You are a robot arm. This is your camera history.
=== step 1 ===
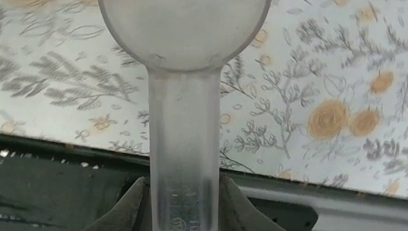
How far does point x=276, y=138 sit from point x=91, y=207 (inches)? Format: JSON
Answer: {"result_in": 6.5}
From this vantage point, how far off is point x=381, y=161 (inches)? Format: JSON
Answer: {"result_in": 15.5}
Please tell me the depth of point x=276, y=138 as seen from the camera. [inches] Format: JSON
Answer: {"result_in": 13.4}
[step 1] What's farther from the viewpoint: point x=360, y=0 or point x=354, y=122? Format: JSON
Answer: {"result": "point x=354, y=122"}
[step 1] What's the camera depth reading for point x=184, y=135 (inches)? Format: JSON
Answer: {"result_in": 4.9}
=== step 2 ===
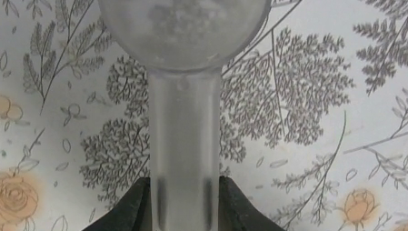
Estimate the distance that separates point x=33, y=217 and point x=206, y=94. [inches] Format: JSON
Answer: {"result_in": 5.8}
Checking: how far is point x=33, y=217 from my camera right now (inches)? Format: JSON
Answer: {"result_in": 8.3}
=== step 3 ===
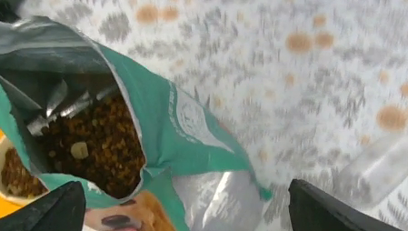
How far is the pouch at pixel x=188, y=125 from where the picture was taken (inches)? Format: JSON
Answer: {"result_in": 10.5}
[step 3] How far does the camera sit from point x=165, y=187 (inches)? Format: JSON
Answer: {"result_in": 8.9}
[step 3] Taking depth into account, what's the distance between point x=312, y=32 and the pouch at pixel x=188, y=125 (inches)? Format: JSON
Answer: {"result_in": 17.7}
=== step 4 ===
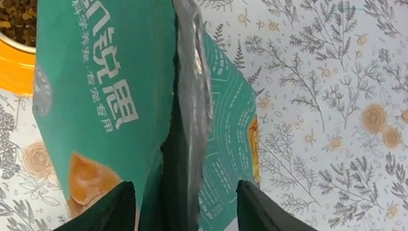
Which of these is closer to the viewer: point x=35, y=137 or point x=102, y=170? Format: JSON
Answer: {"result": "point x=102, y=170"}
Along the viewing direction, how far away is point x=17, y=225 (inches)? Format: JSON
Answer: {"result_in": 17.0}
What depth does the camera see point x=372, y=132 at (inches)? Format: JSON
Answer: {"result_in": 21.7}
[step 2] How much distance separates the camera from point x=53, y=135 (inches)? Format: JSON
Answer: {"result_in": 7.7}
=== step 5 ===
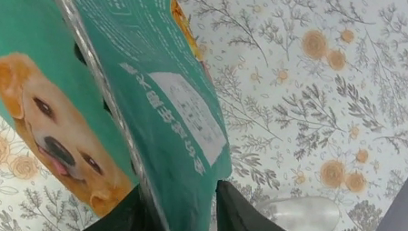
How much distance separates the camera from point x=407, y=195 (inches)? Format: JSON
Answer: {"result_in": 23.5}
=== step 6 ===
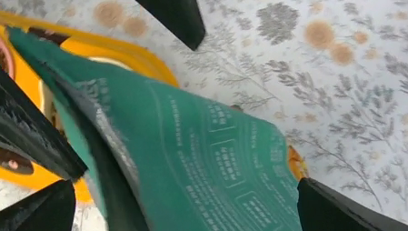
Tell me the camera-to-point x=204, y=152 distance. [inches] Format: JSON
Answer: {"result_in": 9.8}
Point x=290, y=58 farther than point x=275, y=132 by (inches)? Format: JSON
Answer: {"result_in": 9.0}
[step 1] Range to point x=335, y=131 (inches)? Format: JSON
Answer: {"result_in": 14.1}
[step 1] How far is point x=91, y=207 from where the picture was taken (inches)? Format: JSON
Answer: {"result_in": 12.4}
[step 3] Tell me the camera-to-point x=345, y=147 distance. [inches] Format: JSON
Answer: {"result_in": 22.4}
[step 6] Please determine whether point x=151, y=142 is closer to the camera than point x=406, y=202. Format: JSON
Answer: {"result": true}
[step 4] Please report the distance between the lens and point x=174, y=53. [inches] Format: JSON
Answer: {"result_in": 4.7}
